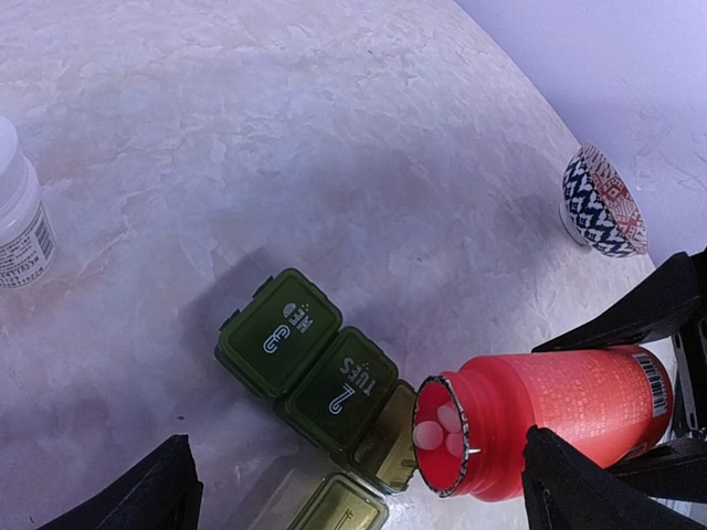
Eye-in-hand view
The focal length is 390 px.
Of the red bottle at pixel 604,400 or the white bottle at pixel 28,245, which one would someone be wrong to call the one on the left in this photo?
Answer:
The red bottle.
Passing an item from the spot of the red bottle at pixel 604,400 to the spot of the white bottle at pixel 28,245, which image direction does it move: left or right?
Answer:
Left.
